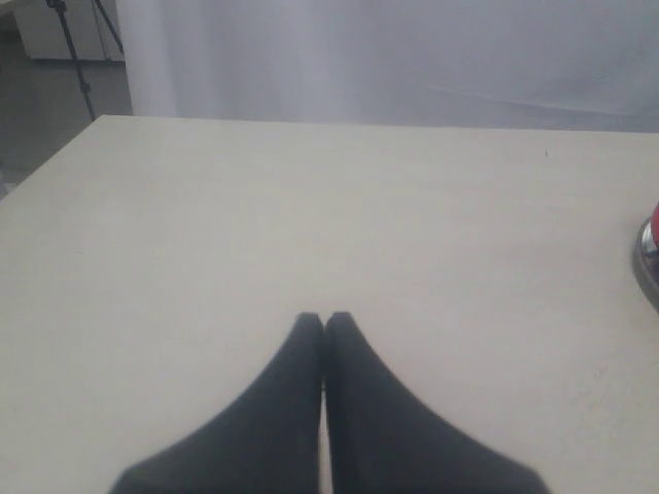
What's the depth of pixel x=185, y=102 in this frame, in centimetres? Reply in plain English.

Pixel x=185, y=102 sits about 89.9 centimeters away.

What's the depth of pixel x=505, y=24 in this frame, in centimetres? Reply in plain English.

Pixel x=505, y=24 sits about 87.1 centimeters away.

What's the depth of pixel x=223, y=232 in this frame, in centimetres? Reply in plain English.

Pixel x=223, y=232 sits about 46.6 centimeters away.

